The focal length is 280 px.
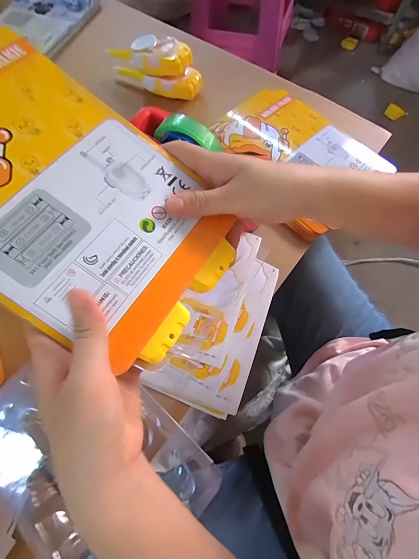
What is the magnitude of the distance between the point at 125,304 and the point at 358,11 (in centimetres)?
151.5

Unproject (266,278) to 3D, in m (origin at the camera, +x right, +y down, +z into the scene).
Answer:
(0.080, -0.001, 0.393)

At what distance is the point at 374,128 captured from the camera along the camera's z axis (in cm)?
49.5

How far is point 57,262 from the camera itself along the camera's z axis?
0.636ft

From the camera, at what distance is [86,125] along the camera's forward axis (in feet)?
0.745

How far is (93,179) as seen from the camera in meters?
0.216

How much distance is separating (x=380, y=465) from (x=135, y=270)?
0.662 ft

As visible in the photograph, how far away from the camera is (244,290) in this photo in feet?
1.265

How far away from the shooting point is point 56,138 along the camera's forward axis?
217mm

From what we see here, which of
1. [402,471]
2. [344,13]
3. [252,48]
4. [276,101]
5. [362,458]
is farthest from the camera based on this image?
[344,13]

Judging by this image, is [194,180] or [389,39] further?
[389,39]

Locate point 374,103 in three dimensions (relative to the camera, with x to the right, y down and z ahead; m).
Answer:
(0.666, -0.712, 1.138)

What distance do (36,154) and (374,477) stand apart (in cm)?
31.3

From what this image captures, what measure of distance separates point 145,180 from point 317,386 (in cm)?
32.8

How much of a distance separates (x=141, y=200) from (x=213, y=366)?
224mm

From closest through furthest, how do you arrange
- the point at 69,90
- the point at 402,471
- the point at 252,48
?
the point at 402,471
the point at 69,90
the point at 252,48

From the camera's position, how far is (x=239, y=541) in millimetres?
345

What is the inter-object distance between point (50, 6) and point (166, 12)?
0.778m

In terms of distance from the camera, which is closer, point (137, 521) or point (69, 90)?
point (137, 521)

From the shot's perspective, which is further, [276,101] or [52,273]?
[276,101]

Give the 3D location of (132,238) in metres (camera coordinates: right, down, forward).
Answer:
(-0.058, -0.031, 0.213)

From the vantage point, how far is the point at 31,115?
215mm

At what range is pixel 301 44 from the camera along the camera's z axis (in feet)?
4.054
